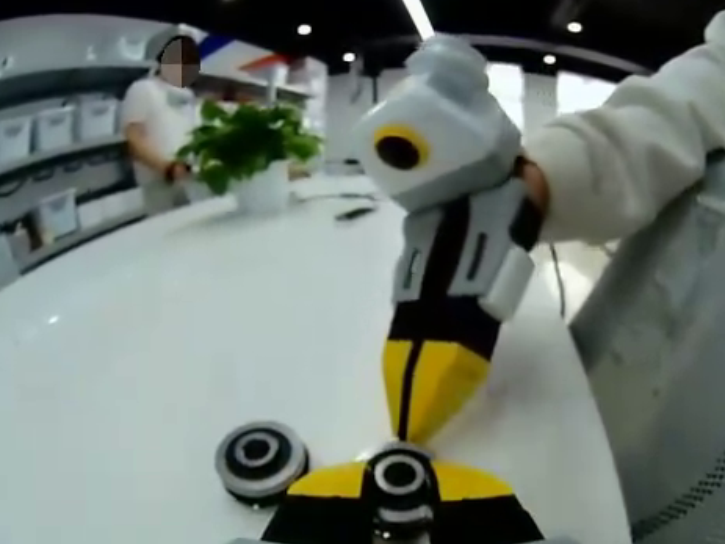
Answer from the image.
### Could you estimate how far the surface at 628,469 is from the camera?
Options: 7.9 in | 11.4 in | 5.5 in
5.5 in

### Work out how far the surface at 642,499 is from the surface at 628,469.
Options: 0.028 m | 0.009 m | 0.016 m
0.028 m

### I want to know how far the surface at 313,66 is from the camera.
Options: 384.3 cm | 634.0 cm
384.3 cm

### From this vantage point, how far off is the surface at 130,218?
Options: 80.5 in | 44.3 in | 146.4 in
80.5 in

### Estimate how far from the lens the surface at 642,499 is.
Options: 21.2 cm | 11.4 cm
11.4 cm

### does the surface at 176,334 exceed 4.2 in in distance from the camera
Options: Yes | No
Yes

